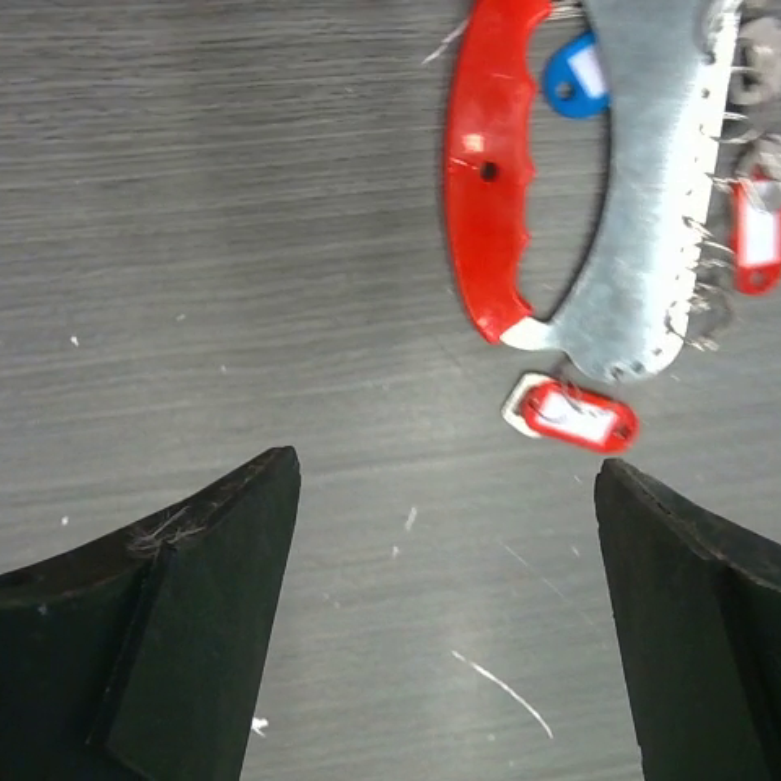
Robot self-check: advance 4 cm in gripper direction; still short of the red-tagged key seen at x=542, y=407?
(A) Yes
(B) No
A
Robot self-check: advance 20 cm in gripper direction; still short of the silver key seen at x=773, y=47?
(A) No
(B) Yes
A
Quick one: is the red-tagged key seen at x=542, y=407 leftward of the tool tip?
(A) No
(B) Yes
A
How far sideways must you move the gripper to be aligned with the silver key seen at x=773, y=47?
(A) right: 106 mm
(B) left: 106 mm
A
